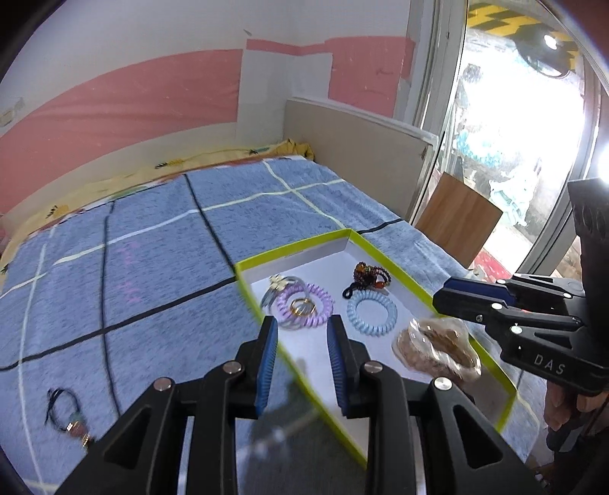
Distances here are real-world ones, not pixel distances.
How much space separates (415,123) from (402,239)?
77.5cm

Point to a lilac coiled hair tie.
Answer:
(305,305)

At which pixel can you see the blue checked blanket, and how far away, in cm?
[152,244], 26.6 cm

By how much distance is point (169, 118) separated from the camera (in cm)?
92.0

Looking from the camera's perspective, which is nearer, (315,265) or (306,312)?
(306,312)

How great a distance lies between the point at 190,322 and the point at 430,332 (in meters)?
0.218

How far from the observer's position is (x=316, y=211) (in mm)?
365

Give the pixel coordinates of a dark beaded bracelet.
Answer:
(367, 276)

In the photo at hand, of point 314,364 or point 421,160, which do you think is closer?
point 314,364

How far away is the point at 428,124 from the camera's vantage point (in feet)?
2.384

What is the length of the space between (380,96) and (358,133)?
19.6 centimetres

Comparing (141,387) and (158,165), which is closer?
(141,387)

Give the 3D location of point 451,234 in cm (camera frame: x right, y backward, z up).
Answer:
(57.6, -76.0, 10.5)

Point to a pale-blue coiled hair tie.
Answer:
(371, 314)

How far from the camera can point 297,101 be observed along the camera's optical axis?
110.1cm

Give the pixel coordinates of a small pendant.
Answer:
[76, 429]

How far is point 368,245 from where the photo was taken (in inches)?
10.41

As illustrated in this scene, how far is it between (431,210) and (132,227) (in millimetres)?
955

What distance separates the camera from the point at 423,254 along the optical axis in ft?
1.006

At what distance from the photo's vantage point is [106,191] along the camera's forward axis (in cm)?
85.2

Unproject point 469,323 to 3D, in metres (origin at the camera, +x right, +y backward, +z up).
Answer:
(0.205, -0.223, -0.074)

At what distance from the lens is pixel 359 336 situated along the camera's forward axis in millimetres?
205
